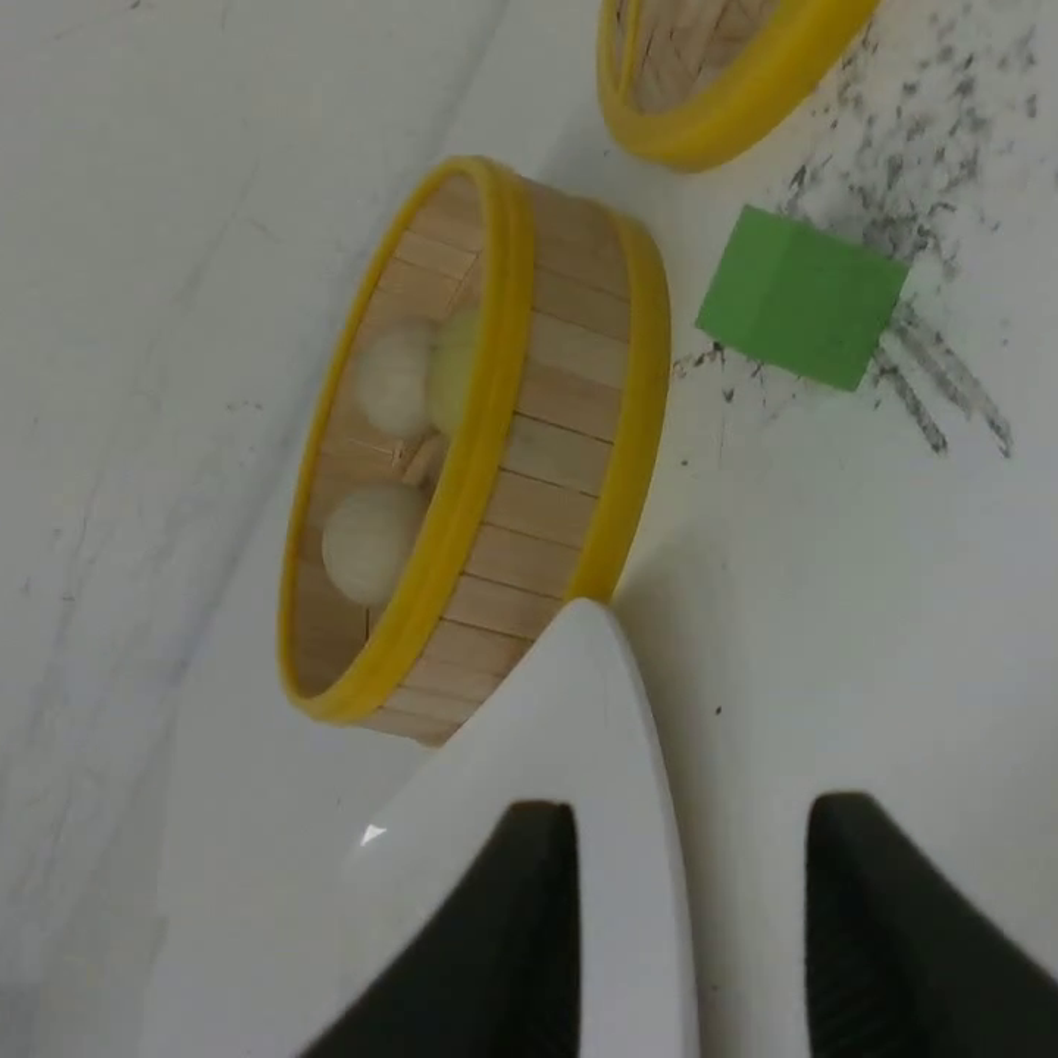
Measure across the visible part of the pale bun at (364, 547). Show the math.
Actual size: about 5.1 cm
Edge pixels: (346, 597), (389, 480)
Size in the image = sqrt((389 - 346)^2 + (597 - 480)^2) = 125 px
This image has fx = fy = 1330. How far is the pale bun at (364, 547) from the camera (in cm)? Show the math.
Depth = focal length * actual size / size in the image = 1330 * 5.1 / 125 = 54.3 cm
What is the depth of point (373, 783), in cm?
60.8
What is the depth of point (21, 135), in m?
0.790
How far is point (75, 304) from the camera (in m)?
0.874
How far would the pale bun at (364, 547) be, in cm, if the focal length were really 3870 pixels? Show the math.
Depth = focal length * actual size / size in the image = 3870 * 5.1 / 125 = 157.9 cm
